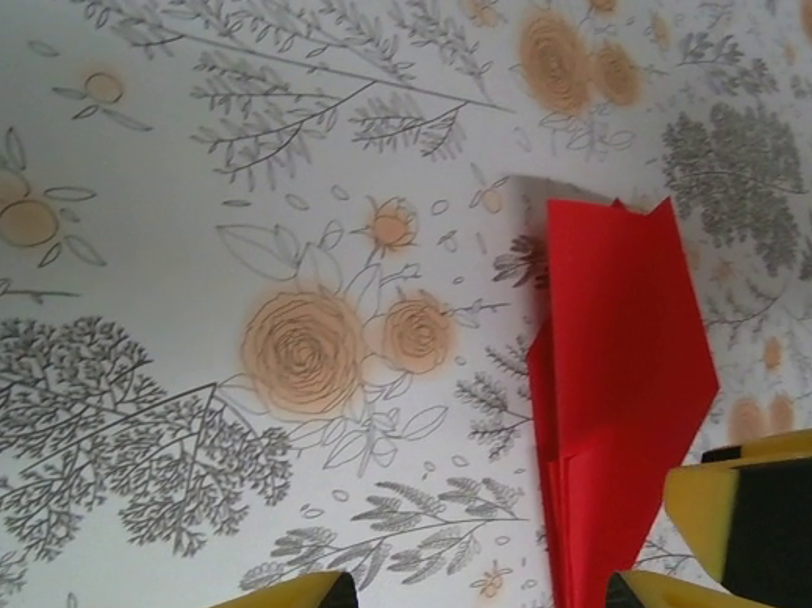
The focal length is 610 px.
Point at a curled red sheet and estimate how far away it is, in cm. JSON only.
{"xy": [623, 371], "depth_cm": 25.3}
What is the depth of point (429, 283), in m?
0.220
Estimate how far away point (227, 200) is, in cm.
17.9
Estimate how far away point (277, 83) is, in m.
0.190
